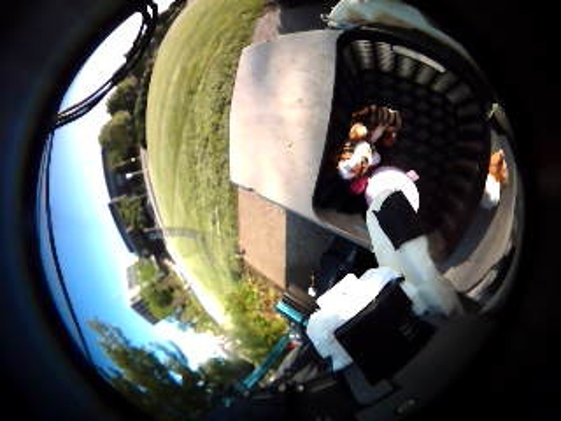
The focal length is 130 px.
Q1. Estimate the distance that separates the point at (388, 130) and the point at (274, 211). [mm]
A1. 1113 mm.

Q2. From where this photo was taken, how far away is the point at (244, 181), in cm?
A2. 52.9 cm.

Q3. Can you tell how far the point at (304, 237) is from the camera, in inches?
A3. 45.1 in.

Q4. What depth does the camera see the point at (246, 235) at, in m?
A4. 1.697 m.

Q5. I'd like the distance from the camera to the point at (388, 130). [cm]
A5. 18.1 cm.

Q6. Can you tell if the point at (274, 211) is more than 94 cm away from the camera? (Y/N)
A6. Y.

